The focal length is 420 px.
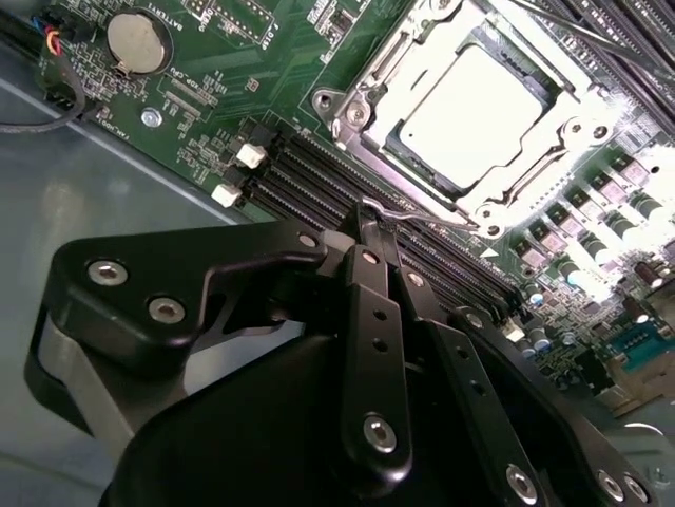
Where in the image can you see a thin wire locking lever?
(424, 218)

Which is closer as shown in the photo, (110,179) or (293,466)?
(293,466)

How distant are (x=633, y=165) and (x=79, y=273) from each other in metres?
0.189

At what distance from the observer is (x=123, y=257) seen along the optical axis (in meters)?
0.078

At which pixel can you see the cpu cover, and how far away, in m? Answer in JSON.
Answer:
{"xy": [570, 106], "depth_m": 0.152}

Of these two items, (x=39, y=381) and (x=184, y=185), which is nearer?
(x=39, y=381)

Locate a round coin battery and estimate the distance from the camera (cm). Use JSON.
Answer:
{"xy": [138, 41], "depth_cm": 14.6}

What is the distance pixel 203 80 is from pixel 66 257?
0.109 metres

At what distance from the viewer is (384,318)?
0.096 metres

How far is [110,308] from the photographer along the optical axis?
0.067m

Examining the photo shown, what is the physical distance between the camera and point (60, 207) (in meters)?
0.139

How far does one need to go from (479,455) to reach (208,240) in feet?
0.227

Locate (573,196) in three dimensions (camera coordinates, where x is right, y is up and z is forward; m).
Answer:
(0.103, 0.023, 0.180)

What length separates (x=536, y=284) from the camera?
8.07 inches

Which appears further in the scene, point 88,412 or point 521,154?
point 521,154

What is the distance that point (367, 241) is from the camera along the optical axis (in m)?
0.136

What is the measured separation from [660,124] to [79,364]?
204mm

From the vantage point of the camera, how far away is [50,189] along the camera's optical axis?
137 millimetres

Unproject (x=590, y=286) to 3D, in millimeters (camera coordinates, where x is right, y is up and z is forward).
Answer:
(126, -18, 205)

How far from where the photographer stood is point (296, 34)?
149 millimetres
